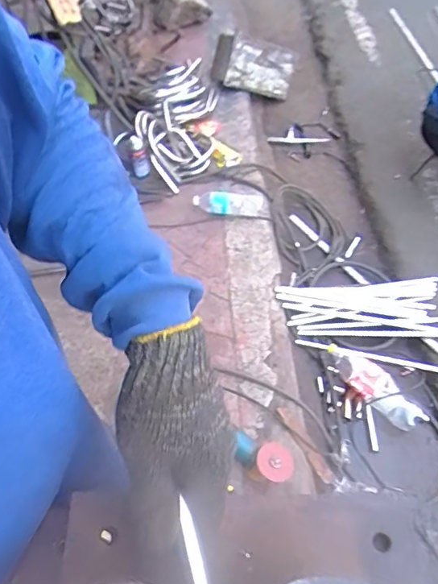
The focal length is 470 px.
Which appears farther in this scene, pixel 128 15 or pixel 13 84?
pixel 128 15

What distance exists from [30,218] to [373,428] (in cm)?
133.3

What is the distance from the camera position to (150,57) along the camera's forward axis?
6.635ft

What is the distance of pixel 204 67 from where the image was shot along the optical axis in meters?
1.955

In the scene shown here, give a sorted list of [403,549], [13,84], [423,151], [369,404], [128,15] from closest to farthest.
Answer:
[13,84] → [403,549] → [369,404] → [423,151] → [128,15]

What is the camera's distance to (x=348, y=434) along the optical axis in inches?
56.47

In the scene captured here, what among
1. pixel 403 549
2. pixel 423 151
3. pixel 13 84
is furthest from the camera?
pixel 423 151

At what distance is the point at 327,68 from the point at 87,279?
2.170 meters

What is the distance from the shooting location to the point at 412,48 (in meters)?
1.951

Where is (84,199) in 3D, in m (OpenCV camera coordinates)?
(-0.091, -0.063, 0.321)

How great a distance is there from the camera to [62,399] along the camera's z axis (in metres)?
0.312

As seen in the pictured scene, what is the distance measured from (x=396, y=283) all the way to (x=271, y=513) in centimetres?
142.0

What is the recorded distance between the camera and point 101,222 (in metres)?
0.319

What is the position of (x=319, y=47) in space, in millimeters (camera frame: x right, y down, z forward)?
(465, -1138, 2249)

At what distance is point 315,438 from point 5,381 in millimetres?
1259

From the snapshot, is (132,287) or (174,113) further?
(174,113)

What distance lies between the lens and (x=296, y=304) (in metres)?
1.553

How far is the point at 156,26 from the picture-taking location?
7.105 ft

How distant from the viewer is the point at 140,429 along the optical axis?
29.0 cm

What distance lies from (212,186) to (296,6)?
1.102m

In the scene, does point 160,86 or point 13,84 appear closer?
point 13,84

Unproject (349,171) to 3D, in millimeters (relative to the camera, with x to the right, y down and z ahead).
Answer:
(530, -489, 1965)

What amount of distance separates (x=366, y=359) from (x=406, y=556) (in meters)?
1.181
